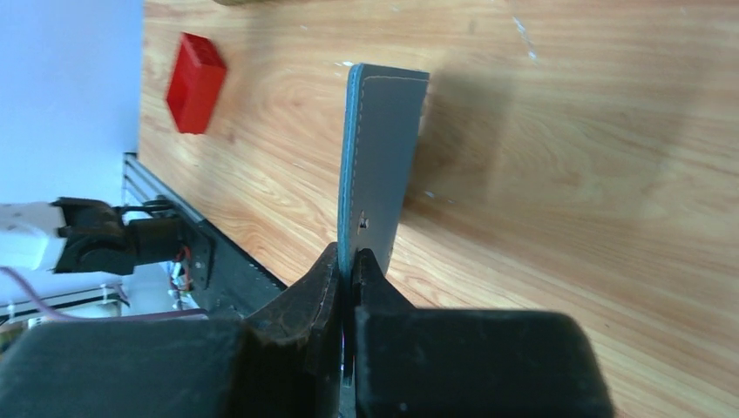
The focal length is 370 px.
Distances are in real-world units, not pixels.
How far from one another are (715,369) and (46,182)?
869 millimetres

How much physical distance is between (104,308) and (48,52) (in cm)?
50.1

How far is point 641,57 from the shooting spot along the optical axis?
0.538ft

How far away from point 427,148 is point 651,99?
0.390 feet

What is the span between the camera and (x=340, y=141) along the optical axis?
11.86 inches

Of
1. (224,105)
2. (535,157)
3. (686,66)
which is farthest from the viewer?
(224,105)

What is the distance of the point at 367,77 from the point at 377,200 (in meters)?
0.05

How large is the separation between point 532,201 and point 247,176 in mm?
304

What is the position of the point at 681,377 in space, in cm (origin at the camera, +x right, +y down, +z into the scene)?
(13.7, 7.4, 16.1)

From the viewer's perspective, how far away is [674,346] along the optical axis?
0.16m

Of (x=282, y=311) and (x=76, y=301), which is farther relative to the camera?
(x=76, y=301)

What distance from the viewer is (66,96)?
0.62m

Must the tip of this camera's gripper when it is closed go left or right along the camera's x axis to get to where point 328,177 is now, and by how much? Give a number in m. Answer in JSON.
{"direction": "left", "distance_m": 0.025}

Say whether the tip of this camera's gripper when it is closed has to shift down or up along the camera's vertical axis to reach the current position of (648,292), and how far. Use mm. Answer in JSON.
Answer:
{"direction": "down", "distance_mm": 21}

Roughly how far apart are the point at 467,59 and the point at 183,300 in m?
0.51

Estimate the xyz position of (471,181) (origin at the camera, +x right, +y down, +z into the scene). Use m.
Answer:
(0.063, -0.015, 0.225)

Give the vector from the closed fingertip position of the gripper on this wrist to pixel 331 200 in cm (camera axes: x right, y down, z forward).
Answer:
(-2.3, -2.3, 16.4)

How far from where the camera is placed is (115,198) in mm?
737

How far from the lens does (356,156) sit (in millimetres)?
112

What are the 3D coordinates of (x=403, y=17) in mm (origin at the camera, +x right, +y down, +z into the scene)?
(26, -128, 251)

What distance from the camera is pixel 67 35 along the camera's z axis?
596 millimetres

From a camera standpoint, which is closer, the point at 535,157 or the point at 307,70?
the point at 535,157

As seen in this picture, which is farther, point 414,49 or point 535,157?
point 414,49

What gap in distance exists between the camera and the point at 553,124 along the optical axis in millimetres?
191

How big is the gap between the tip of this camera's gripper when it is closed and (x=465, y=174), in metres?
0.11

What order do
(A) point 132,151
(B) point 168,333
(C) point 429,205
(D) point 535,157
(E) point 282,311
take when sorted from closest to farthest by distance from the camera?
(B) point 168,333 < (E) point 282,311 < (D) point 535,157 < (C) point 429,205 < (A) point 132,151

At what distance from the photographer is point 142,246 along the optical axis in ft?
1.55
